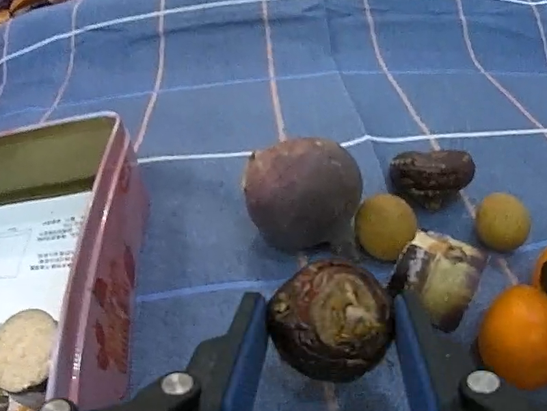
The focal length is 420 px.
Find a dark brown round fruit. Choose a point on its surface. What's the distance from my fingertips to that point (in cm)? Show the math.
Where the fingertips would meet: pixel (329, 306), depth ≈ 13.1 cm
Dark brown round fruit: pixel (328, 321), depth ≈ 10.9 cm
Forward = object depth − fingertip depth = 10.9 − 13.1 = -2.2 cm
Right of the fingertips ≈ 0.0 cm
Down from the fingertips ≈ -0.2 cm
Straight-line distance = √(forward² + right² + down²) = √((-2.2)² + 0.0² + (-0.2)²) = 2.2 cm
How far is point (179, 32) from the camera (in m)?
0.315
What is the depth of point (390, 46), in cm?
33.4
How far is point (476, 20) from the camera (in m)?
0.346
